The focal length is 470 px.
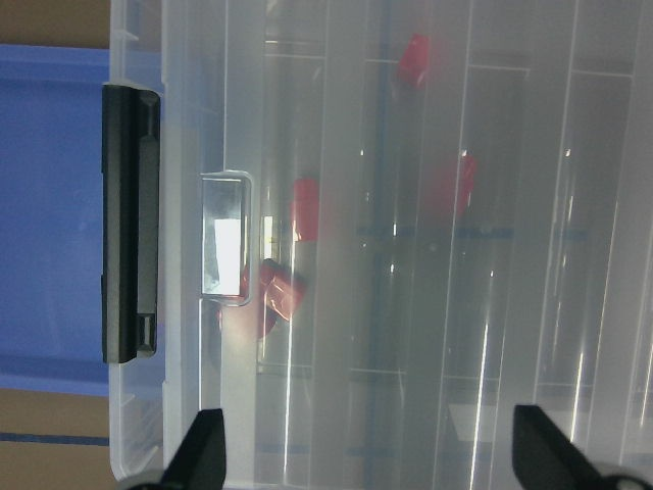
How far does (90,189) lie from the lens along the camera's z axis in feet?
1.552

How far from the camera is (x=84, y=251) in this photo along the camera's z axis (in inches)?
18.97

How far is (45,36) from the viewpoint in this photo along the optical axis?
455 mm

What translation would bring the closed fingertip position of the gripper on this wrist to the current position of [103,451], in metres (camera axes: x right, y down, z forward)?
(-0.256, 0.163, 0.349)

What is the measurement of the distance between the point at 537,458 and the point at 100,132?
471mm

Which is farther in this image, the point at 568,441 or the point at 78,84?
the point at 78,84

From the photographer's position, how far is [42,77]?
0.455 m

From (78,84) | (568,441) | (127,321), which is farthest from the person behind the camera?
(78,84)

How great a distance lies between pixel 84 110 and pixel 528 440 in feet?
1.575

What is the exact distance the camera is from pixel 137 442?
1.113 feet

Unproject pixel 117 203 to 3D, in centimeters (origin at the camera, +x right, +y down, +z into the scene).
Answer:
(-13.3, -2.7, 29.8)

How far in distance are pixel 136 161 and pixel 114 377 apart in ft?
0.466

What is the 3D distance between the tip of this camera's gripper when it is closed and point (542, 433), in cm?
5.7

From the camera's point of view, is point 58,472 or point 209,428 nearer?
point 209,428

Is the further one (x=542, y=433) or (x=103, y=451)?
(x=103, y=451)

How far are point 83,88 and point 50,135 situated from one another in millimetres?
58

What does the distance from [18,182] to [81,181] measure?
6.5 cm

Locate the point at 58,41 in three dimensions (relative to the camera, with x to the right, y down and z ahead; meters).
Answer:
(-0.261, -0.198, 0.455)

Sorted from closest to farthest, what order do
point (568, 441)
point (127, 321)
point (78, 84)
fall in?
1. point (568, 441)
2. point (127, 321)
3. point (78, 84)

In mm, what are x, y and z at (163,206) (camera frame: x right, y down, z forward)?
(-113, -27, 322)

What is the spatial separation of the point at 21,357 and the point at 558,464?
0.544 meters

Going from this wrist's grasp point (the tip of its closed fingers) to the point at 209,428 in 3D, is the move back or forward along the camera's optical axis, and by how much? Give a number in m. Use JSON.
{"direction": "back", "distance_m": 0.029}

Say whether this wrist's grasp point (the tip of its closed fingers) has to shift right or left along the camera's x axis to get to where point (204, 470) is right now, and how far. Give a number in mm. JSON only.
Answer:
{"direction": "left", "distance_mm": 45}

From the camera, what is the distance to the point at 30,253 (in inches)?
19.08

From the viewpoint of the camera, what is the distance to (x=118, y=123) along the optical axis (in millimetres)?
292

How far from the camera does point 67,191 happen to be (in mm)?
474

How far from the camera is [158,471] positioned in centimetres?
34.4
